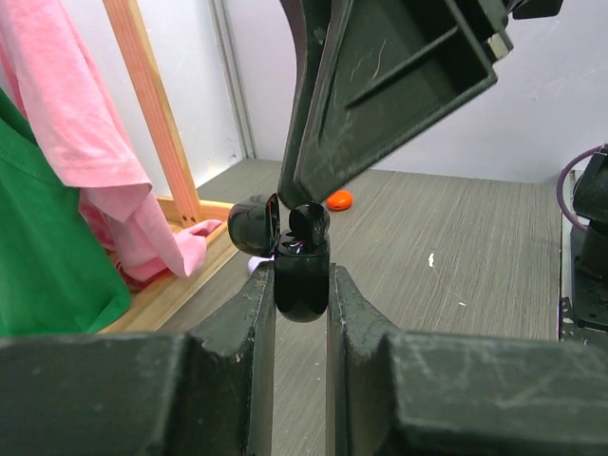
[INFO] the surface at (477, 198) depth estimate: 65 centimeters
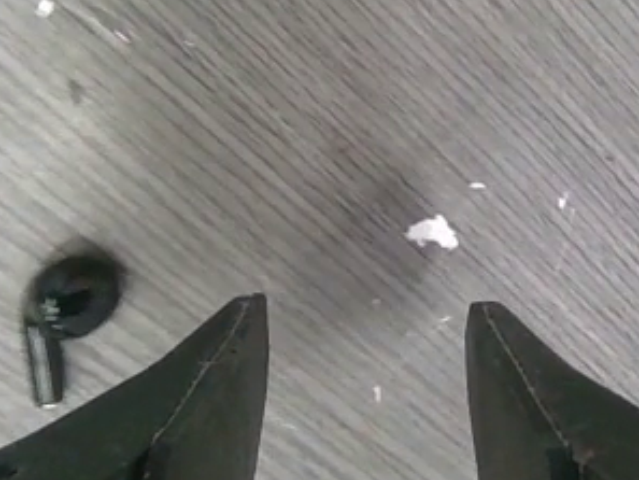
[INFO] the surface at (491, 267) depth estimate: 17 centimeters
